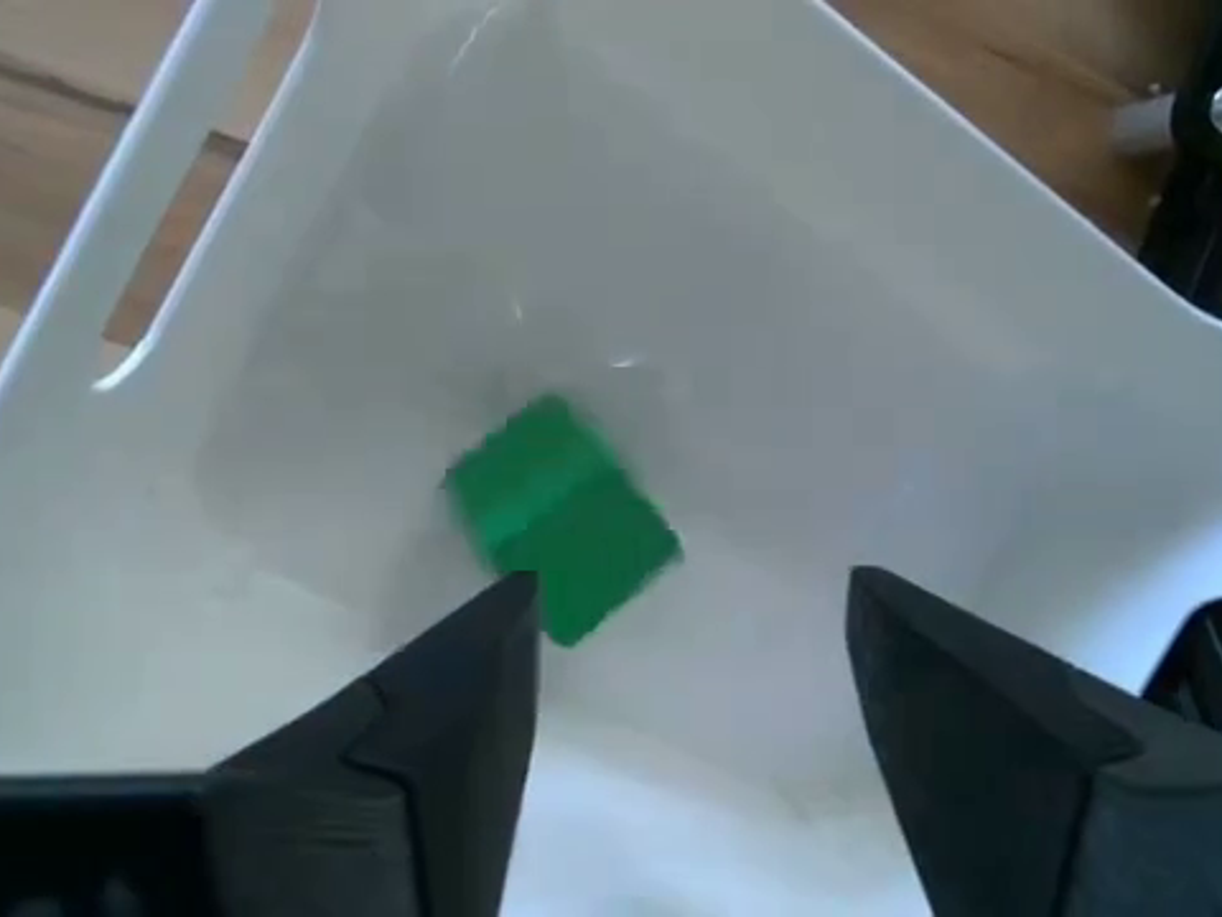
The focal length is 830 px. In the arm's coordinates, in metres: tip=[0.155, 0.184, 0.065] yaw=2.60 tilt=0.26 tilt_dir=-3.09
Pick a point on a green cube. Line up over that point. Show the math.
Green cube: pixel (561, 518)
Spot straight below the gripper: (618, 495)
Offset right in the image ≈ -0.012 m
Offset up in the image ≈ -0.004 m
Image right, in the arm's axes = (cos(yaw), sin(yaw)) = (cos(2.60), sin(2.60)) = (-0.857, 0.516)
Image up, in the arm's axes = (-sin(yaw), cos(yaw)) = (-0.516, -0.857)
Move = offset right * image right + offset up * image up = -0.012 * (-0.857, 0.516) + (-0.004) * (-0.516, -0.857) = (0.012, -0.003) m
Goal = tip + move = (0.155, 0.184) + (0.012, -0.003) = (0.167, 0.181) m
Distance to move = sqrt(0.012^2 + (-0.003)^2) = 0.012 m
Already lined up (within 0.02 m)? 0.012 < 0.02, so yes
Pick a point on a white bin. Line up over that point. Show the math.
White bin: pixel (635, 205)
Spot straight below the gripper: (618, 495)
Offset right in the image ≈ 0.009 m
Offset up in the image ≈ 0.057 m
Image right, in the arm's axes = (cos(yaw), sin(yaw)) = (cos(2.60), sin(2.60)) = (-0.857, 0.516)
Image up, in the arm's axes = (-sin(yaw), cos(yaw)) = (-0.516, -0.857)
Move = offset right * image right + offset up * image up = 0.009 * (-0.857, 0.516) + 0.057 * (-0.516, -0.857) = (-0.037, -0.044) m
Goal = tip + move = (0.155, 0.184) + (-0.037, -0.044) = (0.118, 0.140) m
Distance to move = sqrt((-0.037)^2 + (-0.044)^2) = 0.057 m
Already lined up (within 0.02 m)? 0.057 >= 0.02, so no
